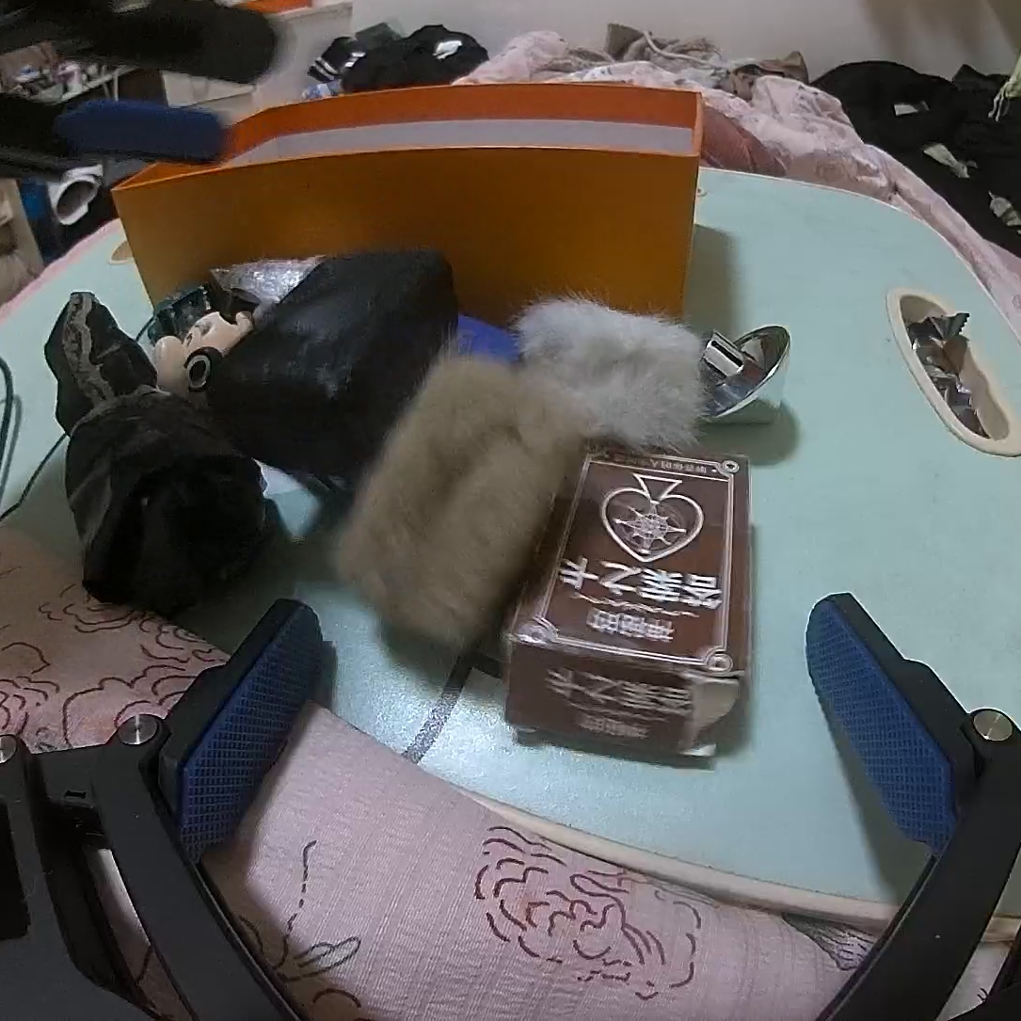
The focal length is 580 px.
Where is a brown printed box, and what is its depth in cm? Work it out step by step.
Location: (648, 597)
Endpoints: (522, 592), (748, 613)
Span in pixels = √((748 − 522)² + (613 − 592)²) = 227 px
Physical span ≈ 3.9 cm
Depth = focal length × physical span ÷ span in pixels = 580 × 3.9 ÷ 227 = 10.0 cm
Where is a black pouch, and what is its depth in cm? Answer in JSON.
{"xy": [347, 353], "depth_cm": 10.5}
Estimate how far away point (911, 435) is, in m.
0.157
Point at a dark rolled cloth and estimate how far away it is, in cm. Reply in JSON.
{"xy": [158, 503], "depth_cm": 9.2}
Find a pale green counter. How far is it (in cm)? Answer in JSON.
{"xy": [920, 551], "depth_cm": 12.5}
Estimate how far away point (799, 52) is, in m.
0.990
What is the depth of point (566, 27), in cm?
113.4
